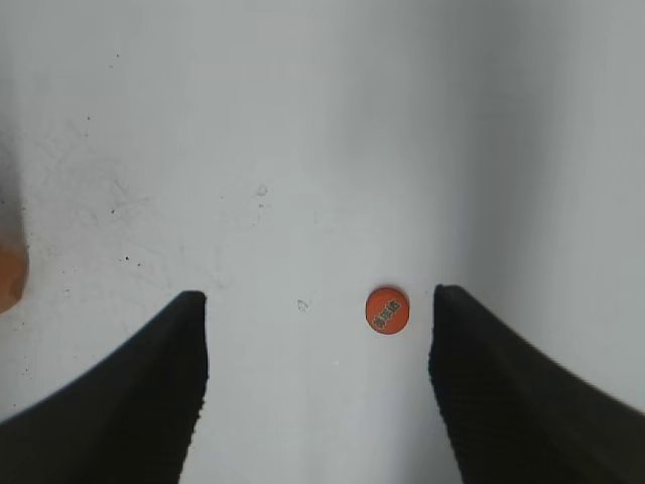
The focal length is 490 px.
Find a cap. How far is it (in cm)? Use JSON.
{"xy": [386, 308], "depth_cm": 33.0}
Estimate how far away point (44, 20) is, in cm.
34.6
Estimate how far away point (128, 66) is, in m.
0.342
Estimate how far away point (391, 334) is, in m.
0.333
